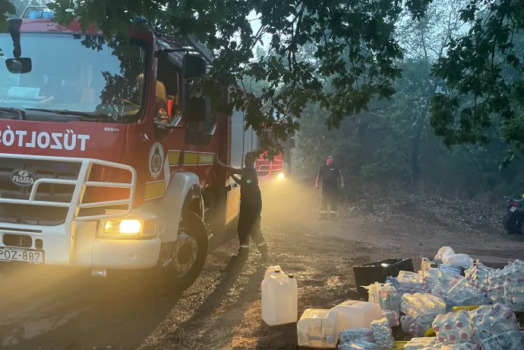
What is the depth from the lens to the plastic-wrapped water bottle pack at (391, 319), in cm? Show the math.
Edge pixels: (382, 316), (399, 316)
Physical size parallel to the image plane ≈ 14.2 cm
Size in pixels = 399 − 382 = 17 px
Focal length ≈ 490 px
Depth = focal length × physical size ÷ size in pixels = 490 × 14.2 ÷ 17 = 409.3 cm
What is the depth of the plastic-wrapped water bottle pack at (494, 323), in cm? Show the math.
Edge pixels: (474, 337), (517, 321)
Physical size parallel to the image plane ≈ 31.4 cm
Size in pixels = √((517 − 474)² + (337 − 321)²) = 46 px
Depth = focal length × physical size ÷ size in pixels = 490 × 31.4 ÷ 46 = 334.5 cm
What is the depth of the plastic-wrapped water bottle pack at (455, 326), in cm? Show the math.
Edge pixels: (432, 327), (472, 327)
Physical size parallel to the image plane ≈ 26.9 cm
Size in pixels = 472 − 432 = 40 px
Depth = focal length × physical size ÷ size in pixels = 490 × 26.9 ÷ 40 = 329.5 cm
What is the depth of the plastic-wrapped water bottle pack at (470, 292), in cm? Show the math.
Edge pixels: (446, 300), (488, 297)
Physical size parallel to the image plane ≈ 35.8 cm
Size in pixels = √((488 − 446)² + (300 − 297)²) = 42 px
Depth = focal length × physical size ÷ size in pixels = 490 × 35.8 ÷ 42 = 417.7 cm
